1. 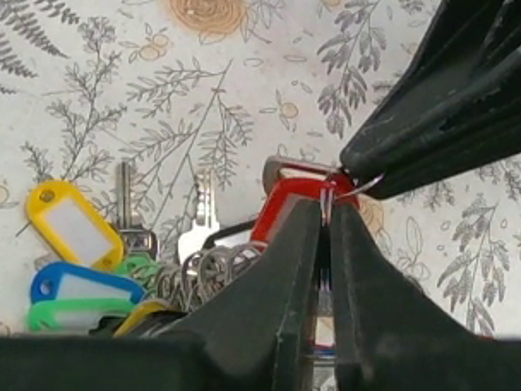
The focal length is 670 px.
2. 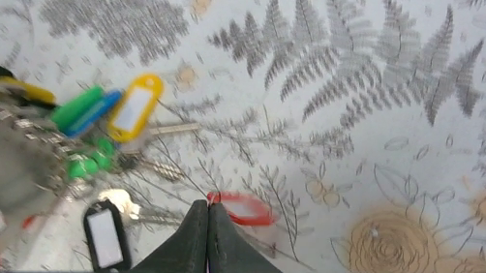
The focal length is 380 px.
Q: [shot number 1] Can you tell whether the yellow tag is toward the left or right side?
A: left
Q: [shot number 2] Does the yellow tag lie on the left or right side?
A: left
